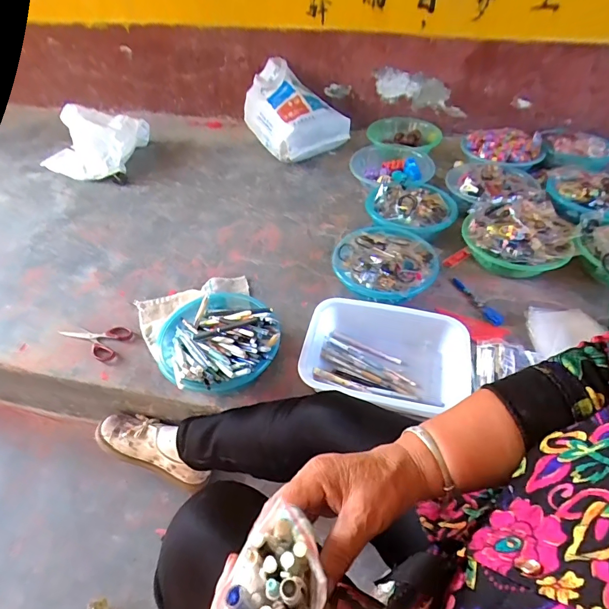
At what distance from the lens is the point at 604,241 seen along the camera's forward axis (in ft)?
2.999

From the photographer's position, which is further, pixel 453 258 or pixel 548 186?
pixel 548 186

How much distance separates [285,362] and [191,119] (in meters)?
1.395

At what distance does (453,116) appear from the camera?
1.494 m

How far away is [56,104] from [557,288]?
7.139 feet

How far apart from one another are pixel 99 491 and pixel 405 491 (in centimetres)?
75.0

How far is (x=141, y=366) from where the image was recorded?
0.798m

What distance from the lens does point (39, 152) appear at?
150.4 centimetres

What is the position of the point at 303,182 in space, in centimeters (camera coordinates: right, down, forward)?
(-0.4, -40.2, 131.9)

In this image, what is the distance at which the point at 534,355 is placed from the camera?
718mm

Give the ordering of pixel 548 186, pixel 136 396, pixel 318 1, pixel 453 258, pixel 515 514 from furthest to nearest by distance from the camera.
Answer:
pixel 318 1
pixel 548 186
pixel 453 258
pixel 136 396
pixel 515 514

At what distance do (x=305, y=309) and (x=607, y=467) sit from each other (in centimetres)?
69.8

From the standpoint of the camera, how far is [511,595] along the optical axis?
212 millimetres

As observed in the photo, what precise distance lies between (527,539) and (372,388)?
49.5cm

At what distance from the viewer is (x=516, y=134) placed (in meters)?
1.255

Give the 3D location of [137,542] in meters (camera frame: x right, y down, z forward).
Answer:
(-0.312, 0.446, 0.750)

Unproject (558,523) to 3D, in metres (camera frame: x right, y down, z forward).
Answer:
(0.141, 0.122, 0.223)

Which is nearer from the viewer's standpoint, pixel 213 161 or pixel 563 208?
pixel 563 208

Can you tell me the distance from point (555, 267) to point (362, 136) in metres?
0.895

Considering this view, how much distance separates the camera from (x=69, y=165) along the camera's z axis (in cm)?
136.7

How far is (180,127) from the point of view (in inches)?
60.59

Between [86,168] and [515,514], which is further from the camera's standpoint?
[86,168]

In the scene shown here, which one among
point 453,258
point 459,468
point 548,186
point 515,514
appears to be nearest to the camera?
point 515,514
